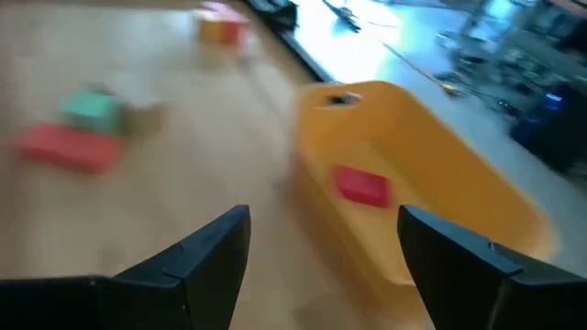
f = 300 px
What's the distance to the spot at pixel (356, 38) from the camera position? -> It's about 2.739 meters away.
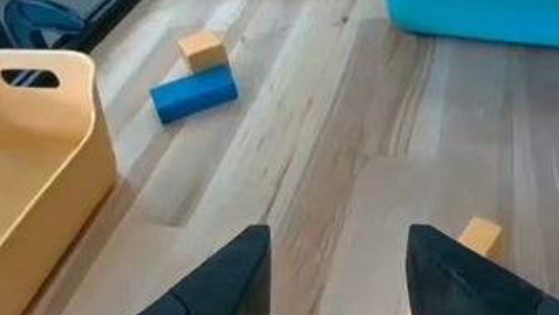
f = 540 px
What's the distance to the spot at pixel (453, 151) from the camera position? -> It's about 0.319 meters away.
